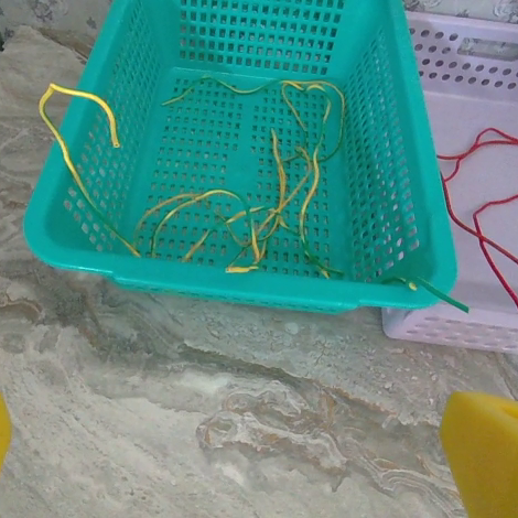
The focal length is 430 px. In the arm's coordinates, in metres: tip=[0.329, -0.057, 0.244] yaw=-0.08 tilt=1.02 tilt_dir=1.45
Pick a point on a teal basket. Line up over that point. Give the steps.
Teal basket: pixel (378, 226)
Spot straight below the gripper: (199, 495)
Gap right in the picture: about 0.131 m
Gap up in the picture: about 0.180 m
Picture right, in the arm's axes = (cos(yaw), sin(yaw)) = (cos(-0.08), sin(-0.08)) = (0.997, -0.080)
Picture up, in the arm's axes = (-sin(yaw), cos(yaw)) = (0.080, 0.997)
Move = gap right * picture right + gap up * picture up = 0.131 * (0.997, -0.080) + 0.180 * (0.080, 0.997) = (0.145, 0.169) m
New position = tip + move = (0.329, -0.057) + (0.145, 0.169) = (0.474, 0.112) m
Length of the move = sqrt(0.145^2 + 0.169^2) = 0.223 m
Lined up already (within 0.02 m)? 0.223 >= 0.02, so no
